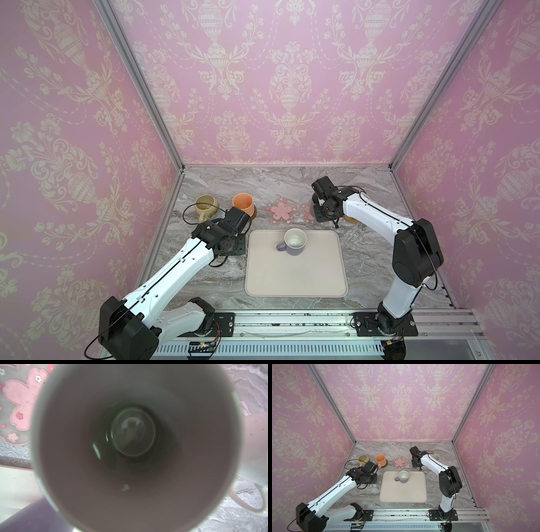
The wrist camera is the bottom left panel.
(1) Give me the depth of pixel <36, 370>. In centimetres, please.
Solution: 15.4 cm
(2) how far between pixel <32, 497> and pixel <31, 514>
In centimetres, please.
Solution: 6.9 cm
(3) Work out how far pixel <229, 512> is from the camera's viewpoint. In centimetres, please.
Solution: 21.5 cm
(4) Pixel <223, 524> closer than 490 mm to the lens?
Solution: yep
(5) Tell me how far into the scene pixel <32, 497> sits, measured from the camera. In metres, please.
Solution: 0.170 m
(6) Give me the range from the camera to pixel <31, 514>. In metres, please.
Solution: 0.122 m
